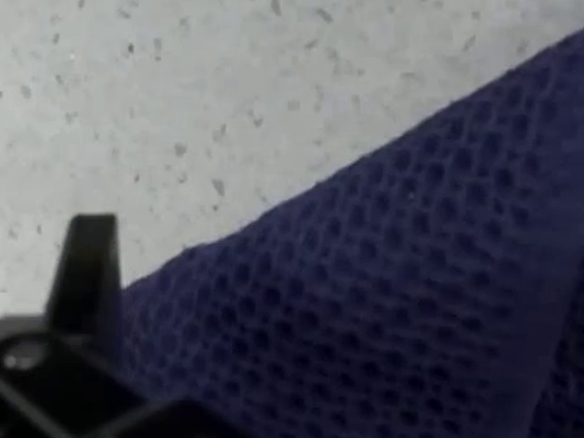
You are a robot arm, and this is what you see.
Give the 3D distance separating the surface at (x=77, y=32) and the surface at (x=337, y=260). In cm, please. Tell me briefly.
=> 9.2cm
From the camera, how far is the surface at (x=358, y=81)? In cm, please. Answer in a sentence.
=> The surface at (x=358, y=81) sits about 20.2cm away.
Checking: how far is the surface at (x=77, y=32) from my camera right now? In cm, please. Tell me briefly.
=> Around 22.8cm.
distance the surface at (x=59, y=127) and the surface at (x=544, y=173)
In cm, please. Answer in a sentence.
=> The distance is about 12.1cm.
